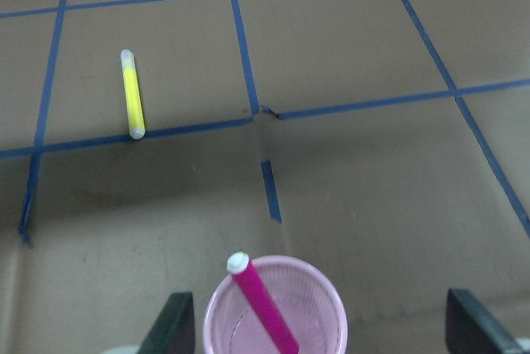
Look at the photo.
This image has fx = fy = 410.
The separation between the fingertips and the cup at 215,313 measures 0.125 meters.
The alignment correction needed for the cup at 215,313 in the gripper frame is 0.058 meters left and 0.053 meters down.
